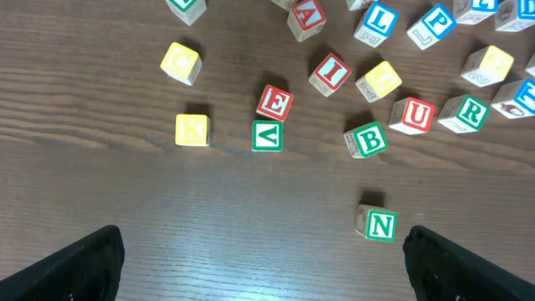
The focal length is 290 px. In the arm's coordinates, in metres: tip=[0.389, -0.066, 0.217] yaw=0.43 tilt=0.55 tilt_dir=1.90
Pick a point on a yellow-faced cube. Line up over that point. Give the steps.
Yellow-faced cube: pixel (381, 81)
Where the gripper would land: (246, 189)
Error right in the image ≈ 0.137 m
Error up in the image ≈ 0.114 m
Image right, in the arm's axes = (cos(yaw), sin(yaw)) = (cos(0.43), sin(0.43)) = (0.909, 0.417)
Image up, in the arm's axes = (-sin(yaw), cos(yaw)) = (-0.417, 0.909)
Move = error right · image right + error up · image up = 0.137 · (0.909, 0.417) + 0.114 · (-0.417, 0.909) = (0.077, 0.161) m
Target = tip + move = (0.389, -0.066) + (0.077, 0.161) = (0.466, 0.095) m
Distance to move = √(0.077² + 0.161²) = 0.178 m
Lined up already (within 0.02 m)? 0.178 ≥ 0.02, so no
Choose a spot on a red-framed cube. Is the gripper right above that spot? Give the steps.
Red-framed cube: pixel (275, 100)
Where the gripper would land: (246, 189)
Error right in the image ≈ 0.027 m
Error up in the image ≈ 0.091 m
Image right, in the arm's axes = (cos(yaw), sin(yaw)) = (cos(0.43), sin(0.43)) = (0.909, 0.417)
Image up, in the arm's axes = (-sin(yaw), cos(yaw)) = (-0.417, 0.909)
Move = error right · image right + error up · image up = 0.027 · (0.909, 0.417) + 0.091 · (-0.417, 0.909) = (-0.013, 0.094) m
Target = tip + move = (0.389, -0.066) + (-0.013, 0.094) = (0.376, 0.028) m
Distance to move = √((-0.013)² + 0.094²) = 0.095 m
Lined up (within 0.02 m)? 0.095 ≥ 0.02, so no
